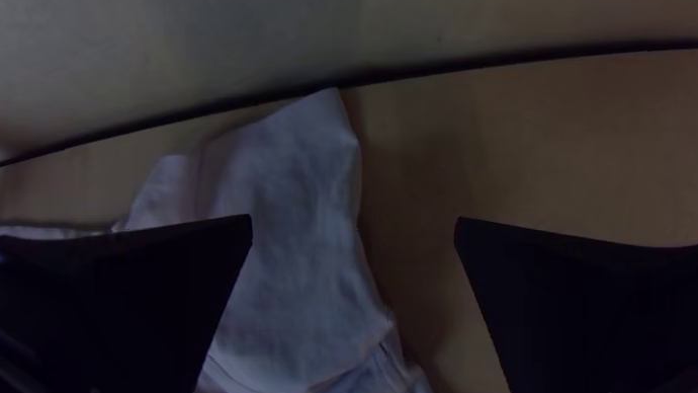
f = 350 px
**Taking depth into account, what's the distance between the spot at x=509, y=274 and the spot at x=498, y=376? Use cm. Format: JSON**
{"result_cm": 11.1}

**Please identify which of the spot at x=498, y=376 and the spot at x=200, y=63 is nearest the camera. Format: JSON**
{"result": "spot at x=498, y=376"}

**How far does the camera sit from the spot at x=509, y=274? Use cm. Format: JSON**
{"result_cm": 8.1}

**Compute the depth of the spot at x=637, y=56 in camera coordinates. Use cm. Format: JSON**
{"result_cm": 15.1}

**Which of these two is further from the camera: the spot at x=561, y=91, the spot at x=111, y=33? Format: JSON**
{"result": "spot at x=561, y=91"}

